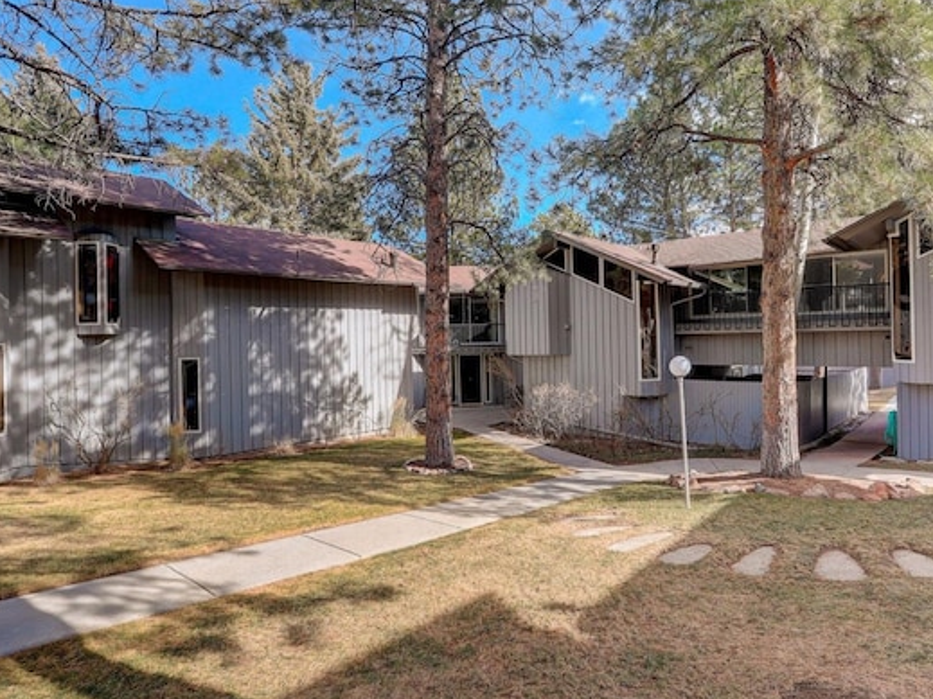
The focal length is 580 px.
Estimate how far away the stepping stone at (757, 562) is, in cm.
520.1
